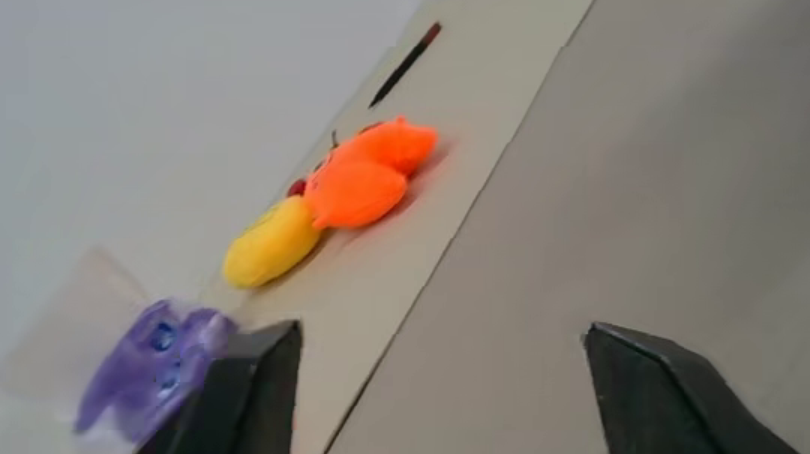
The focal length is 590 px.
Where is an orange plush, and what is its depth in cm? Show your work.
Pixel: (360, 182)
Opposite edges: (315, 227), (416, 126)
Span in pixels = sqrt((416 - 315)^2 + (227 - 126)^2) = 143 px
Actual span ≈ 10.6 cm
Distance = focal length * actual span / span in pixels = 590 * 10.6 / 143 = 43.7 cm
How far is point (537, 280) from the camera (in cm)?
24.9
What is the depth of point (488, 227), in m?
0.313
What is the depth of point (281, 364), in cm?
8.8
